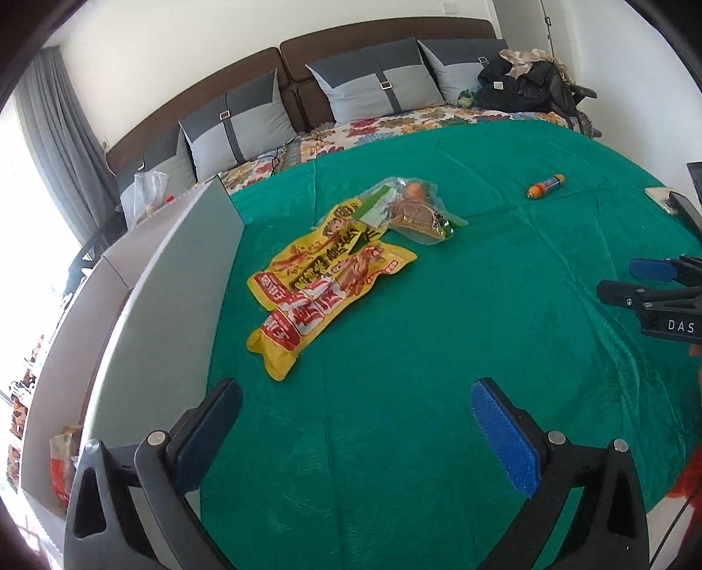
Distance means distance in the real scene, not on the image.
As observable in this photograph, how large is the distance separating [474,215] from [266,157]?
1.036m

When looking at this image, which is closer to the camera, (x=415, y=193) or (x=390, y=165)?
(x=415, y=193)

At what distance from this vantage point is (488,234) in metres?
0.243

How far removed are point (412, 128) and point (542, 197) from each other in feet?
2.319

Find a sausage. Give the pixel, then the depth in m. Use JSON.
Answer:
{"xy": [415, 211], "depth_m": 0.254}

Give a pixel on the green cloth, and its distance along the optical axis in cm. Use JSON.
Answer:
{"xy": [439, 351], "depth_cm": 18.0}

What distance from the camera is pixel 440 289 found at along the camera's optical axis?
0.216 meters

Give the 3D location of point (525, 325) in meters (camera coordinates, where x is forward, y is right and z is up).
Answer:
(0.172, 0.126, -0.017)

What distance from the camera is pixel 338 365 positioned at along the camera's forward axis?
19.5 centimetres

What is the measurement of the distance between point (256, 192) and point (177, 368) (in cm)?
43.8

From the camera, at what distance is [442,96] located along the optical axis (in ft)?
3.389

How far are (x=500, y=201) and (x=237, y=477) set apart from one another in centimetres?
38.0

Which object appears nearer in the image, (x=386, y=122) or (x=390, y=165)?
(x=390, y=165)

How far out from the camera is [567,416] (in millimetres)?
119

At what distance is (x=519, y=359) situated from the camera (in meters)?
0.157

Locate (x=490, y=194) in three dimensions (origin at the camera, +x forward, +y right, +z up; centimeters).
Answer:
(28.9, 17.0, 13.4)

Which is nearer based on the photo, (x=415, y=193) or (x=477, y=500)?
(x=477, y=500)

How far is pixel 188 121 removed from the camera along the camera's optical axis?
96.2 cm

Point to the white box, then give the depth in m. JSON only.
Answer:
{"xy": [176, 281], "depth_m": 0.202}

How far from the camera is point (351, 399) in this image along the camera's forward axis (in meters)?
0.174
